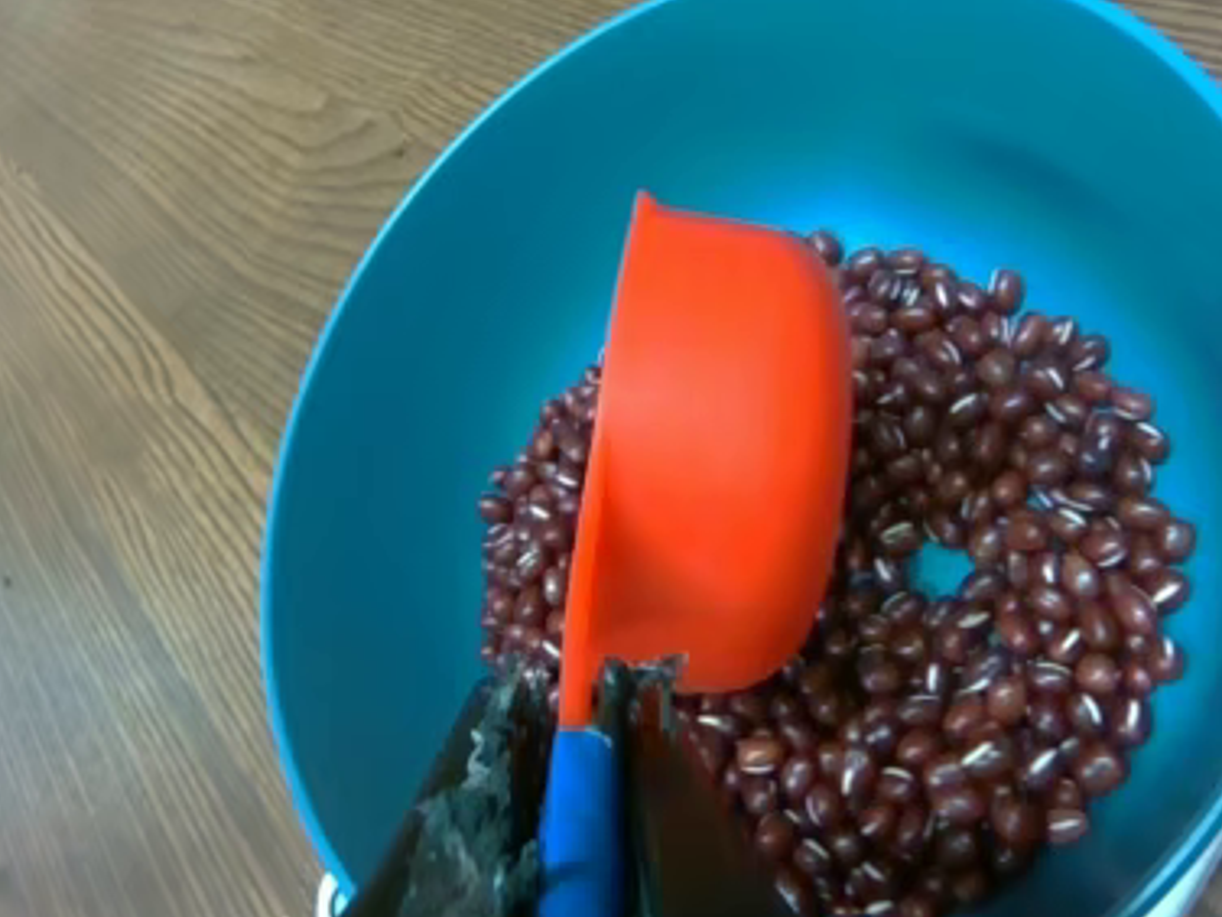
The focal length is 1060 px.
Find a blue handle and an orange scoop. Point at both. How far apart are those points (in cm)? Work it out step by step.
Blue handle: pixel (586, 798), depth ~ 7.4 cm
Orange scoop: pixel (710, 528), depth ~ 11.3 cm
Offset in the image plane ~ 1.8 cm
Depth offset = 11.3 - 7.4 = 3.9 cm
Straight-line distance = sqrt(offset in the image plane**2 + depth offset**2) = sqrt(1.8**2 + 3.9**2) = 4.3 cm
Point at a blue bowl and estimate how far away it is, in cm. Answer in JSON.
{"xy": [911, 95], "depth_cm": 18.9}
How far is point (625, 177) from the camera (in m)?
0.22
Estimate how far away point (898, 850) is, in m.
0.16
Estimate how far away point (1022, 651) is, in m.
0.17
